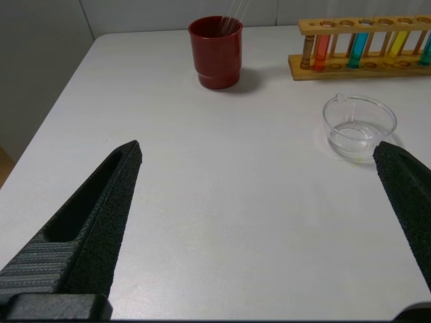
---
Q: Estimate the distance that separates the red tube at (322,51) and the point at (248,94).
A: The red tube at (322,51) and the point at (248,94) sit about 5.4 in from each other.
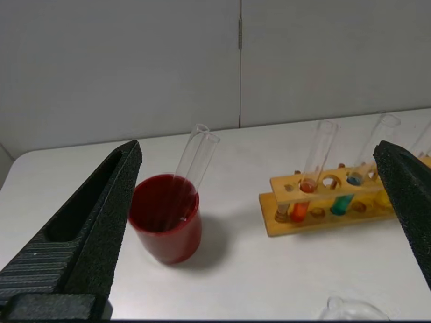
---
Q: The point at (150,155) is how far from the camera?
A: The z-distance from the camera to the point at (150,155) is 20.4 in.
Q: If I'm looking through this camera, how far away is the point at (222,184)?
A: The scene depth at the point at (222,184) is 18.5 in.
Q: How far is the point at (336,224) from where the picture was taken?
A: In camera coordinates, the point at (336,224) has a depth of 15.8 in.
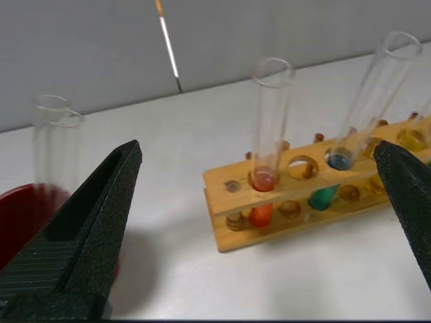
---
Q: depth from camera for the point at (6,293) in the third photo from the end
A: The point at (6,293) in the third photo from the end has a depth from the camera of 2.6 in.
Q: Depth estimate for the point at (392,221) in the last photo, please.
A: The point at (392,221) in the last photo sits 11.0 in from the camera.
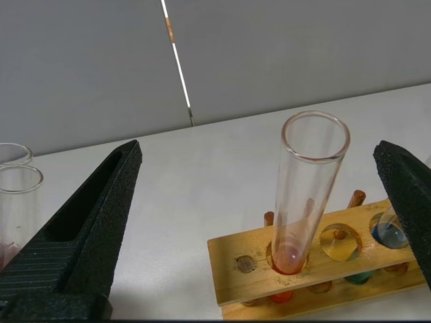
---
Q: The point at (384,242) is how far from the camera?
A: The depth of the point at (384,242) is 6.2 in.
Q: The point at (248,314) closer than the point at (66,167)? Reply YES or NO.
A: YES.
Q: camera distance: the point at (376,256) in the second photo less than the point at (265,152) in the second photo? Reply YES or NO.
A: YES.
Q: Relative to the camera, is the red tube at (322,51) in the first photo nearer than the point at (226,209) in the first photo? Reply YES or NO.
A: NO.
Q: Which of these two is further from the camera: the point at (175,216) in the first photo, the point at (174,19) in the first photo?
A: Seen from the camera, of the point at (175,216) in the first photo and the point at (174,19) in the first photo the further one is the point at (174,19) in the first photo.
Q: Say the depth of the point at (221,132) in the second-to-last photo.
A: The distance from the camera to the point at (221,132) in the second-to-last photo is 14.3 in.
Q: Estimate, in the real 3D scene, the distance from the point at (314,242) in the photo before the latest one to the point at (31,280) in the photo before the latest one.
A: Straight-line distance, the point at (314,242) in the photo before the latest one to the point at (31,280) in the photo before the latest one: 9.9 in.
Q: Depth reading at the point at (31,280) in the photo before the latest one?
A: The distance from the camera to the point at (31,280) in the photo before the latest one is 2.7 in.
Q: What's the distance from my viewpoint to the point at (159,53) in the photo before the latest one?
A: The point at (159,53) in the photo before the latest one appears at a camera distance of 14.0 in.
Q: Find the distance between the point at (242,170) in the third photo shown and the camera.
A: From where the picture was taken, the point at (242,170) in the third photo shown is about 8.7 in away.
